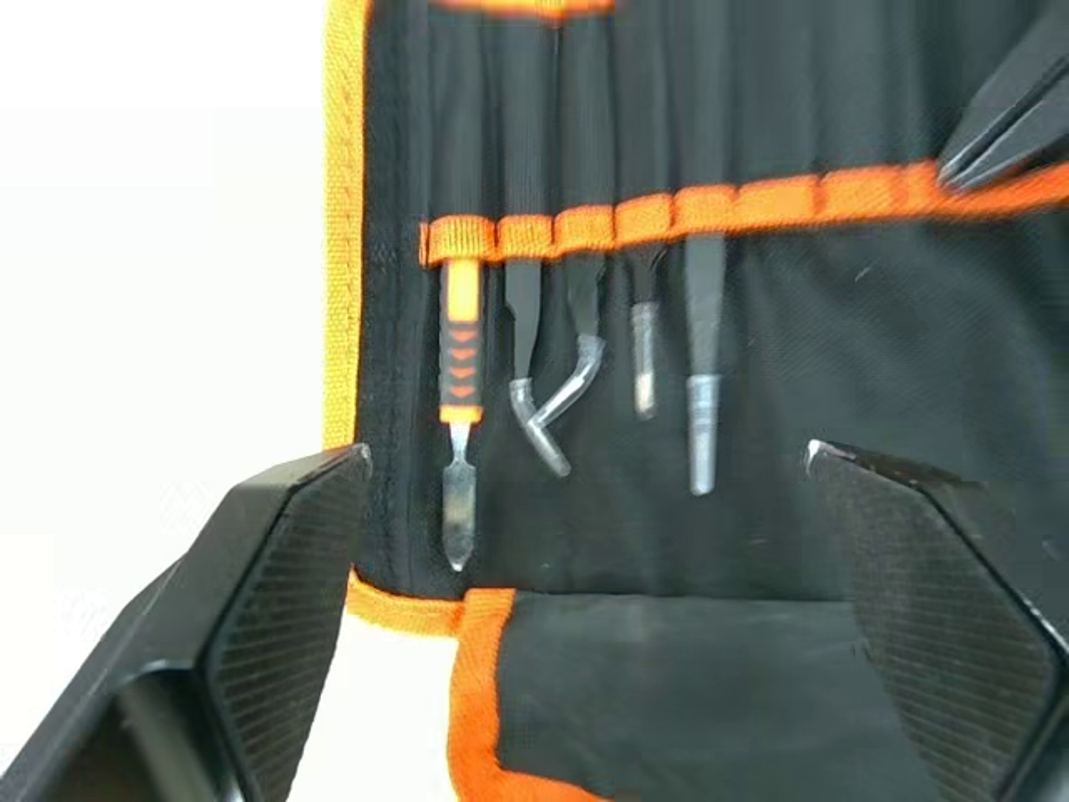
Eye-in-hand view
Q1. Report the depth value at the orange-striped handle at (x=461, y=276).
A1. 160 millimetres.

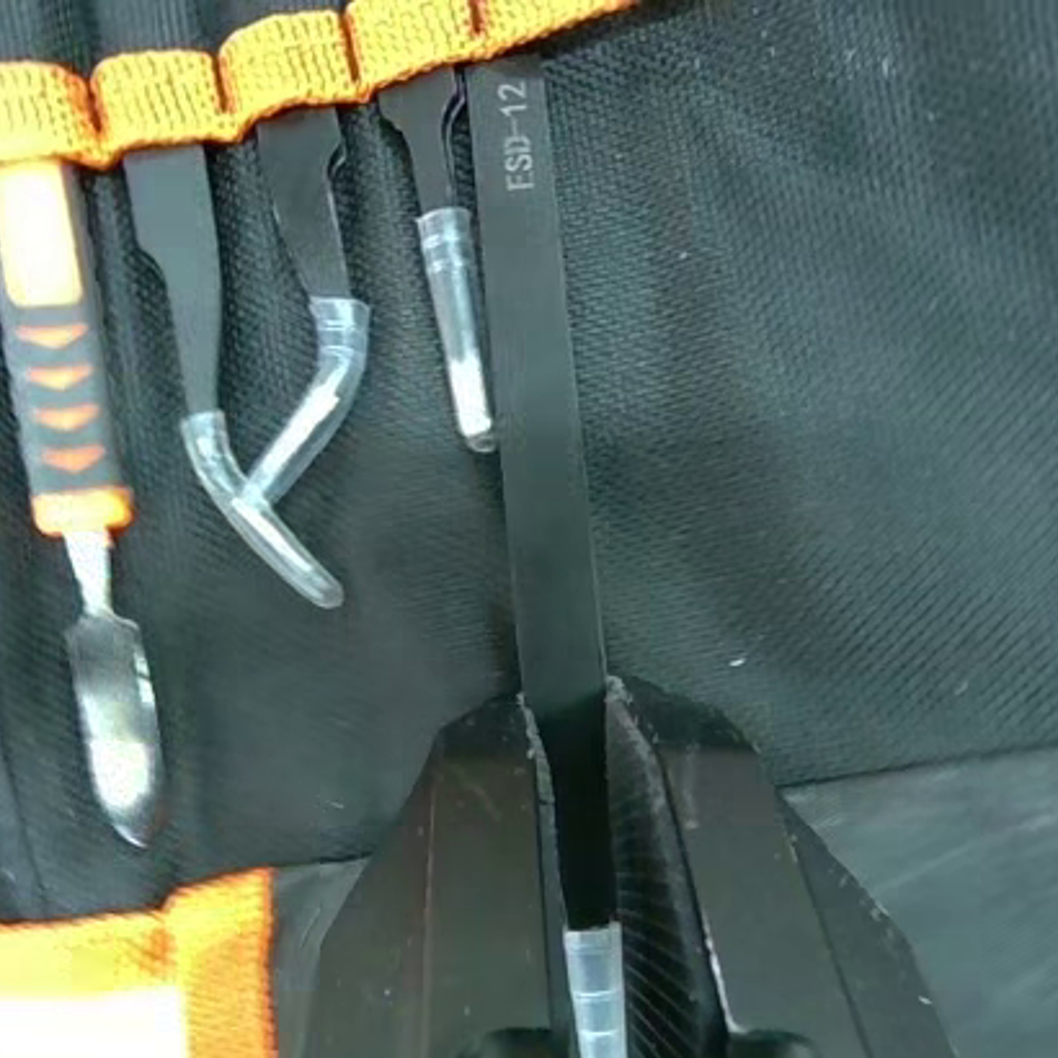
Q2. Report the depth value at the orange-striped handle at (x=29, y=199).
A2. 104 millimetres.

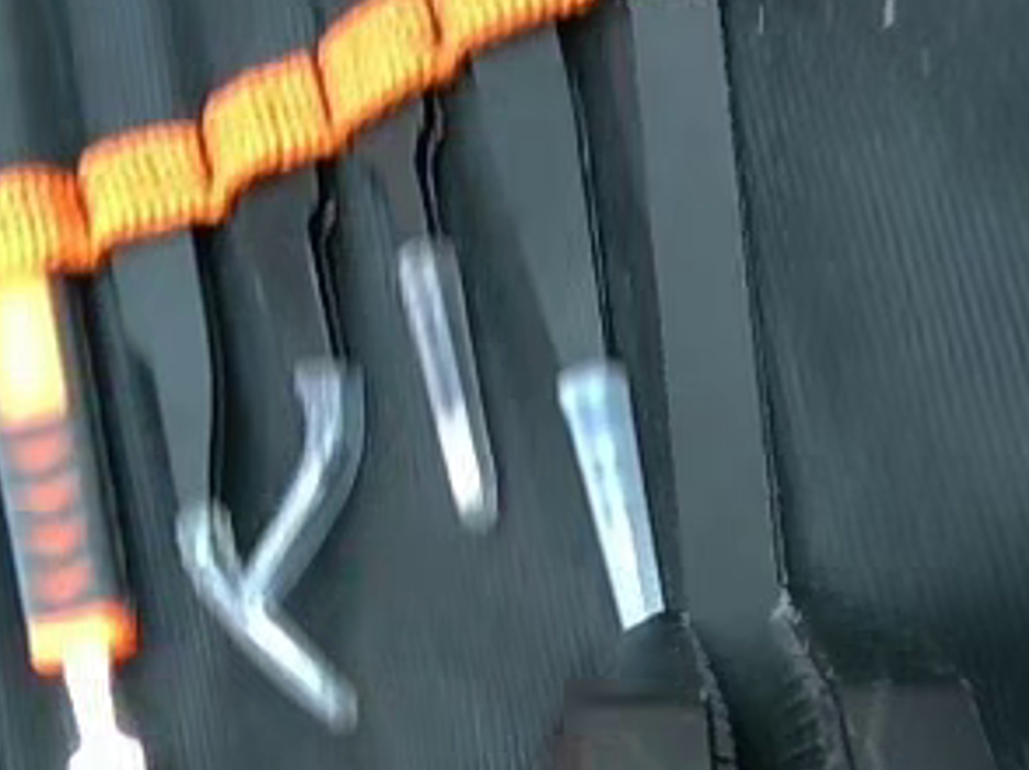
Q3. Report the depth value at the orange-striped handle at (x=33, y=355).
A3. 133 millimetres.

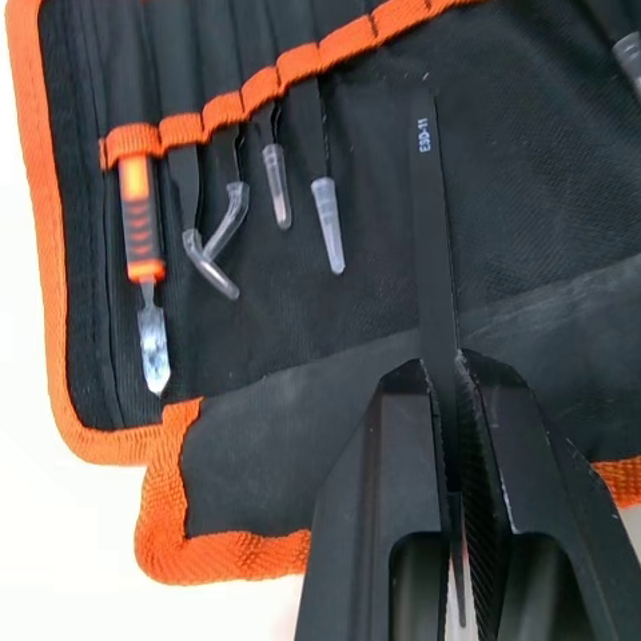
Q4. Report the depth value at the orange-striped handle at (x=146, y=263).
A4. 149 millimetres.

